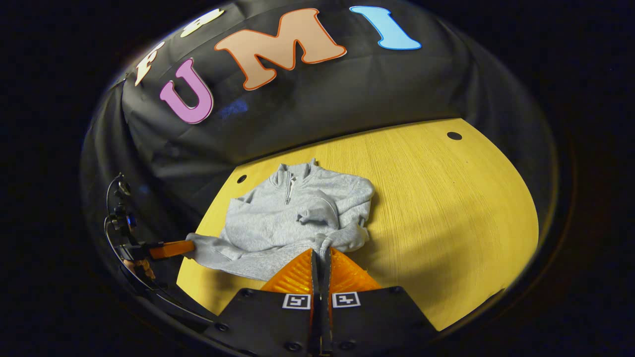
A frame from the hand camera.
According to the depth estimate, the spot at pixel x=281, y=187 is 19.8 inches from the camera.
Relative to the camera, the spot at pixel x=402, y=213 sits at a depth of 11.3 inches.
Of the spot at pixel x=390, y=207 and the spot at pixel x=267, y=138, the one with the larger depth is the spot at pixel x=267, y=138.
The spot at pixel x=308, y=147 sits 25.2 inches from the camera.
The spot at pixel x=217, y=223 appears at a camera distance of 19.4 inches.
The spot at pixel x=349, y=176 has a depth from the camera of 15.5 inches.
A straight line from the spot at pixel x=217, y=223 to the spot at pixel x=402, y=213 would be 23.5 inches long.
